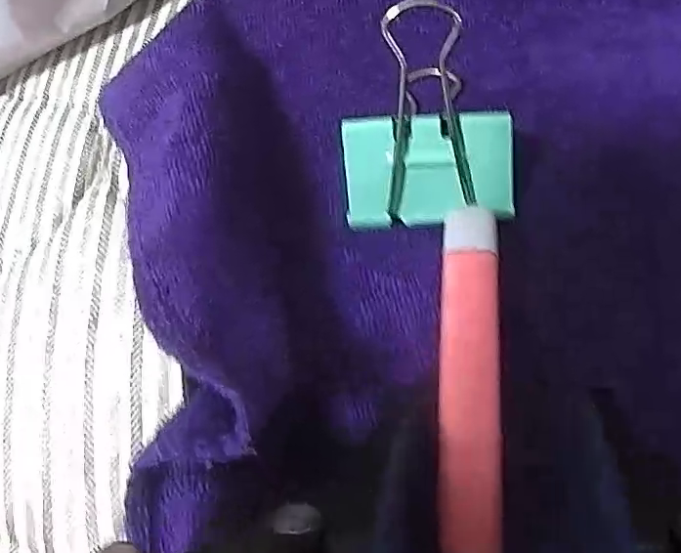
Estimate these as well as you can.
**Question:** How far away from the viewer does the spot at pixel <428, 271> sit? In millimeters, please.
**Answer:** Roughly 143 mm

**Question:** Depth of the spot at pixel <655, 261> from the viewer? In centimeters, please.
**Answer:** Roughly 13.2 cm

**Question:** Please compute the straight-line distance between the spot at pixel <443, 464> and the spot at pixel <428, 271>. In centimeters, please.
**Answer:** Roughly 5.1 cm

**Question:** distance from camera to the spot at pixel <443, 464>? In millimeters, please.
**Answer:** Roughly 109 mm

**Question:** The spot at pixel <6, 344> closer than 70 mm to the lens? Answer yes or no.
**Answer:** No

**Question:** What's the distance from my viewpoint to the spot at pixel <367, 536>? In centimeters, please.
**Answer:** Roughly 8.1 cm

